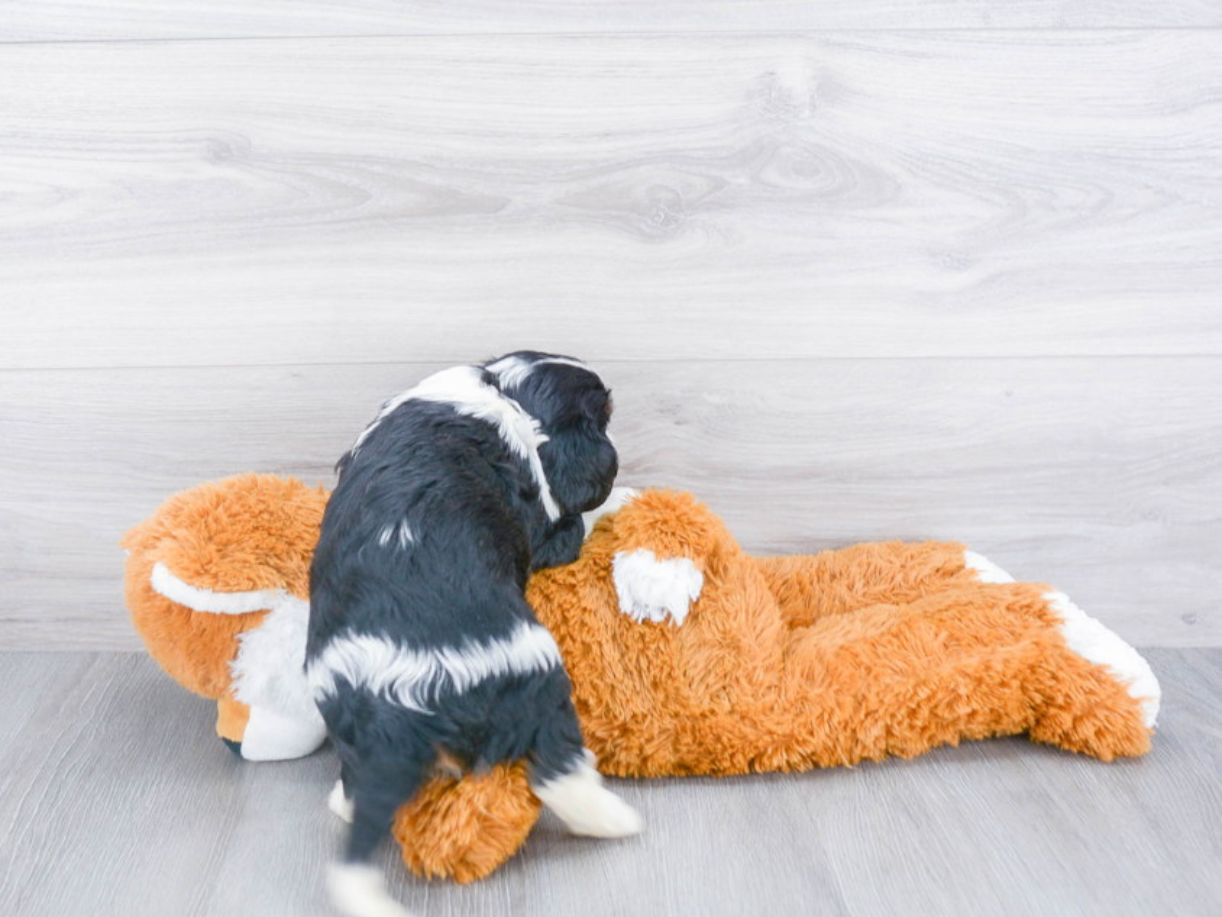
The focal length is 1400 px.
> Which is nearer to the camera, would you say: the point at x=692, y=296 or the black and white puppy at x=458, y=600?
the black and white puppy at x=458, y=600
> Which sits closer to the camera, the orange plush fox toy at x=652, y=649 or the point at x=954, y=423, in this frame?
the orange plush fox toy at x=652, y=649
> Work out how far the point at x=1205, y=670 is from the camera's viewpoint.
997 mm
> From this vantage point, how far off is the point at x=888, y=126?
937 mm
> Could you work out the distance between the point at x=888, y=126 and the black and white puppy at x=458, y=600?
450 mm
